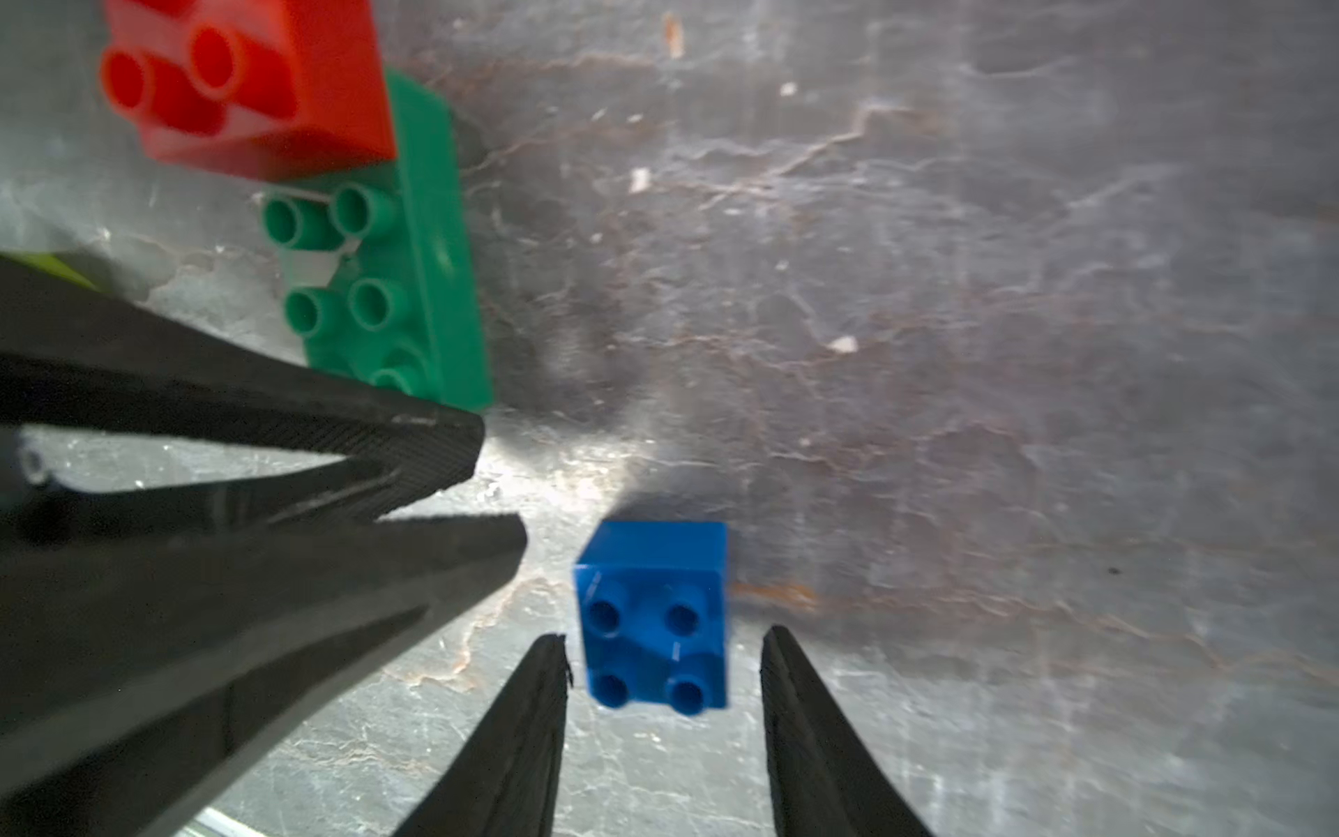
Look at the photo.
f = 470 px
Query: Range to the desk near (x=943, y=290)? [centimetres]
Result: About 9.2 centimeters.
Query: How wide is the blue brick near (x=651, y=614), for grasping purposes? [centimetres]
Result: About 3.0 centimeters.
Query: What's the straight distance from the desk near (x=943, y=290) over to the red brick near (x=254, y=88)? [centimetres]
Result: About 11.8 centimeters.
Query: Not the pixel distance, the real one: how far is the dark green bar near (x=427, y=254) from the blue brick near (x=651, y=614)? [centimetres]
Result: About 8.1 centimeters.
